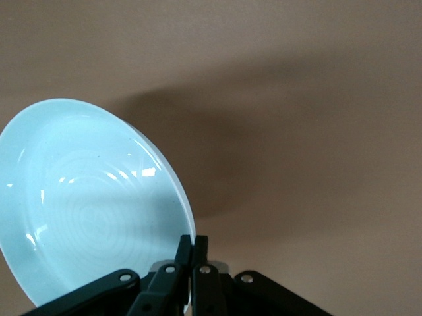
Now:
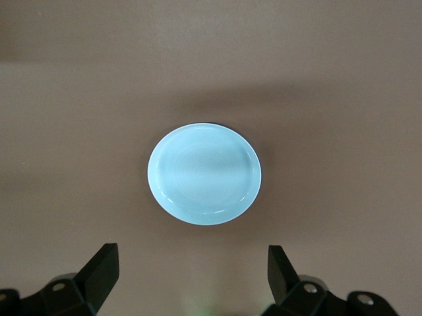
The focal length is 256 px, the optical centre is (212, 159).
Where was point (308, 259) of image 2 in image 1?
[327, 281]
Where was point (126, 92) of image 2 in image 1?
hidden
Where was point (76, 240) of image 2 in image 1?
hidden
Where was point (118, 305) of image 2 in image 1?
out of view
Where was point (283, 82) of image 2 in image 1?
[277, 88]
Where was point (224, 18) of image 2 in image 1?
[196, 19]
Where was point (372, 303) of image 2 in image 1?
on the gripper
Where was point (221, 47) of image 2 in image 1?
[196, 55]
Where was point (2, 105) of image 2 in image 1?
out of view
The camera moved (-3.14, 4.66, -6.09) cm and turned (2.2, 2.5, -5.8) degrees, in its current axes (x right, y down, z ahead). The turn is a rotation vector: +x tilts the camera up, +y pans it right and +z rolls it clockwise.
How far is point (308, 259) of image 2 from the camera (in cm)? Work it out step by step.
In image 1: (327, 281)
Lens distortion: small
With the camera's turn undone = (327, 281) rotated by (-2.2, -2.5, 5.8) degrees = (303, 302)
Parallax in y = 302 - 259 = 43 px
Pixels from centre = 302 - 159 = 143 px
Depth = (focal length * move down - pixels from centre * move ahead) / parallax = (256 * 4.66 - 143 * (-6.09)) / 43 = (1192.96 - (-870.87)) / 43 = 2063.83 / 43 = 48.0 cm
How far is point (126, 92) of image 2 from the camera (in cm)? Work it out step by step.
In image 1: hidden, so can't triangulate
Depth ~ 38.7 cm
